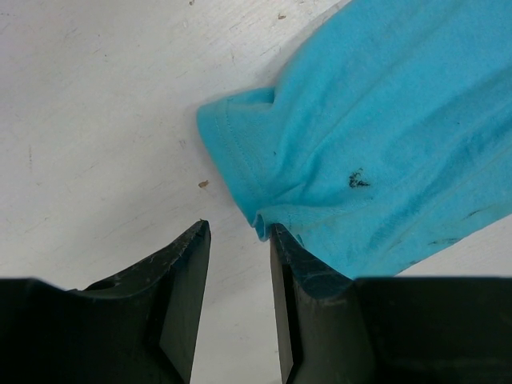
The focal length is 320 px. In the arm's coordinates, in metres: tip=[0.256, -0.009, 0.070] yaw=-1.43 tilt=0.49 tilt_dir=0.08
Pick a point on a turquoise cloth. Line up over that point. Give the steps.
Turquoise cloth: pixel (376, 150)
Going straight down, the gripper lands at: (239, 192)
Error right in the picture ≈ 0.080 m
Error up in the picture ≈ 0.028 m
Picture right, in the arm's axes = (cos(yaw), sin(yaw)) = (cos(-1.43), sin(-1.43)) = (0.140, -0.990)
Picture up, in the arm's axes = (-sin(yaw), cos(yaw)) = (0.990, 0.140)
Move = error right * picture right + error up * picture up = 0.080 * (0.140, -0.990) + 0.028 * (0.990, 0.140) = (0.039, -0.075) m
Goal = tip + move = (0.256, -0.009) + (0.039, -0.075) = (0.295, -0.084) m
Distance to move = sqrt(0.039^2 + (-0.075)^2) = 0.085 m
Already lined up (within 0.02 m)? 0.085 >= 0.02, so no
